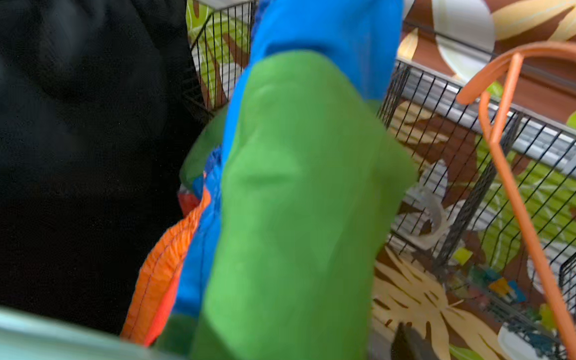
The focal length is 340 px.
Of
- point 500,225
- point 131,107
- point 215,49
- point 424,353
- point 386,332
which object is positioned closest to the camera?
point 424,353

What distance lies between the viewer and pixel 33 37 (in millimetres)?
121

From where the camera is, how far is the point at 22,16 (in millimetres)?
118

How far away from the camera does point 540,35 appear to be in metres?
0.307

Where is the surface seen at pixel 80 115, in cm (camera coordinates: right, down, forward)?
(-8.7, -2.5, 13.6)

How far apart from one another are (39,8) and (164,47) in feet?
0.228

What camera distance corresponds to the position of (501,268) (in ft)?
1.435

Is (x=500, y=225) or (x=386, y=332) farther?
(x=386, y=332)

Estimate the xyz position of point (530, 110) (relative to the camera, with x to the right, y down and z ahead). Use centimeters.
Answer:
(22.5, -6.1, 31.7)

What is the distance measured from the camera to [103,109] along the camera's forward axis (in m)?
0.149

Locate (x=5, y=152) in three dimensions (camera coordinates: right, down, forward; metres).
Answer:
(-0.099, -0.009, 0.113)

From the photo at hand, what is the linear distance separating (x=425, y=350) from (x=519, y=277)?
43.2 centimetres

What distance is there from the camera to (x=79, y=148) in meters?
0.136

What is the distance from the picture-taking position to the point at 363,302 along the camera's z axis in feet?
0.299

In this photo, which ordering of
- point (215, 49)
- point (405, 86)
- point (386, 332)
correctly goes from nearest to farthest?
point (405, 86)
point (215, 49)
point (386, 332)

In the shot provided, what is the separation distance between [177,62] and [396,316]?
1.772 feet

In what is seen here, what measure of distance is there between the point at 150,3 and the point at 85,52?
0.050m

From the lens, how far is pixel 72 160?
13.4 cm

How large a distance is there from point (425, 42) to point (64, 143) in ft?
1.174

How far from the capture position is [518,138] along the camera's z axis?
0.329 m

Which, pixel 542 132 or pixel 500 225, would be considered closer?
pixel 542 132

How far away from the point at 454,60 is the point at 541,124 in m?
0.099

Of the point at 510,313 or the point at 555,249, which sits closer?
the point at 510,313
